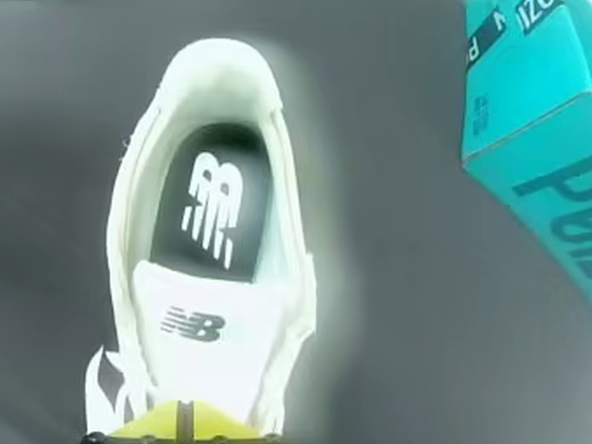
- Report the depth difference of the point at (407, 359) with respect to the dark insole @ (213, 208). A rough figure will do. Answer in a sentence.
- The point at (407, 359) is 73 mm farther back.
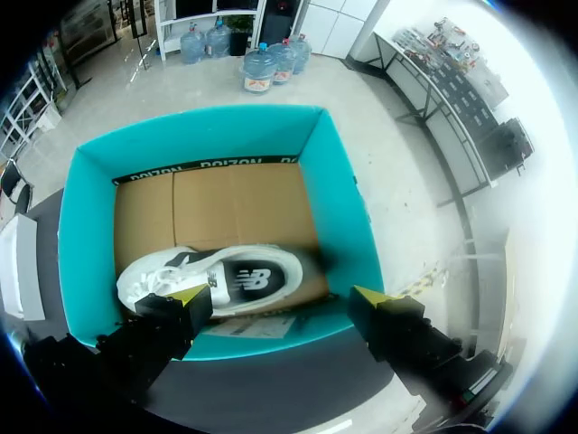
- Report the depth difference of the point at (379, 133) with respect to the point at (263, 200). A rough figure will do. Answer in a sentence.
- The point at (379, 133) is 1284 mm farther back.
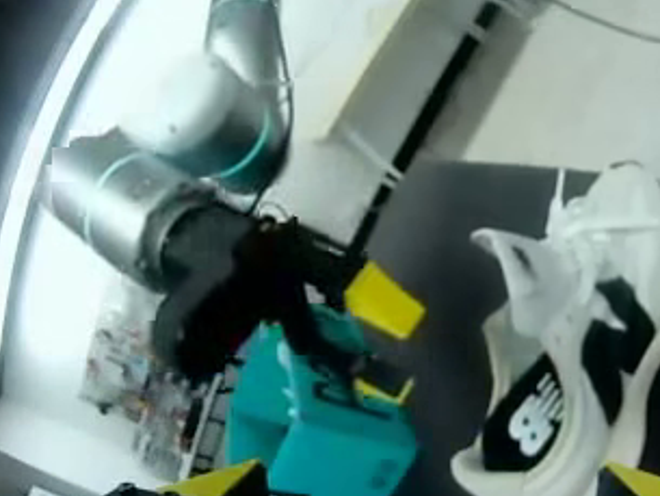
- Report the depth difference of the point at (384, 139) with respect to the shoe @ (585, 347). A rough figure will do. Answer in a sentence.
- The point at (384, 139) is 3038 mm farther back.
